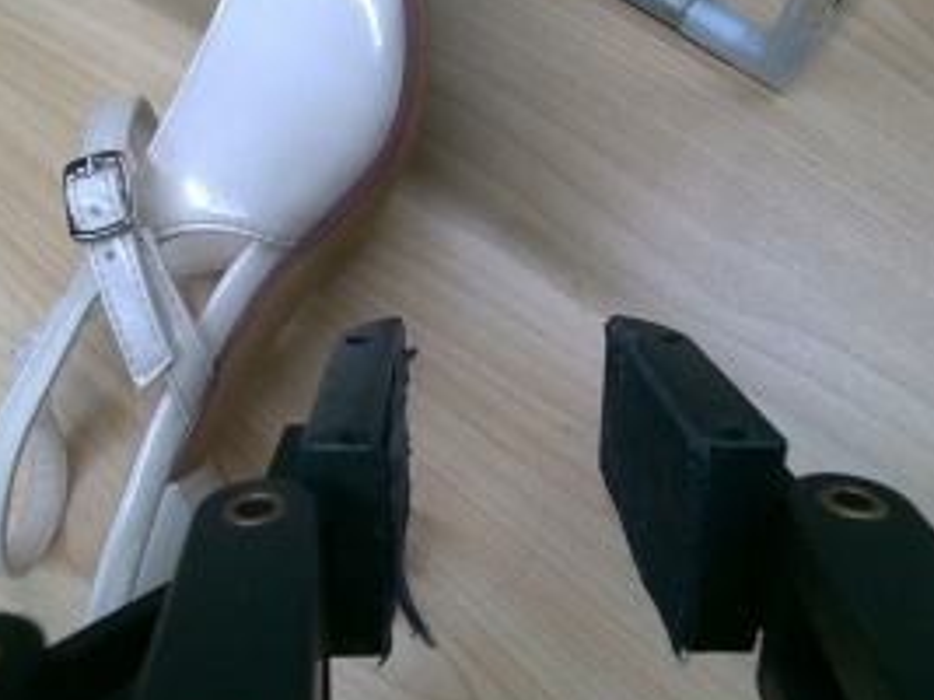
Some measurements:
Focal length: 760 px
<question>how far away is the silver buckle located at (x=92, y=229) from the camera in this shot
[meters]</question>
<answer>0.138 m</answer>
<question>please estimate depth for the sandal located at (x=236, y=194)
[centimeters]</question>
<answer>15.2 cm</answer>
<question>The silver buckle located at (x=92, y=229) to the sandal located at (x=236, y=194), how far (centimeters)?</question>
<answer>2.8 cm</answer>
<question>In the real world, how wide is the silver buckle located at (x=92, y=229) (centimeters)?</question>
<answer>1.1 cm</answer>
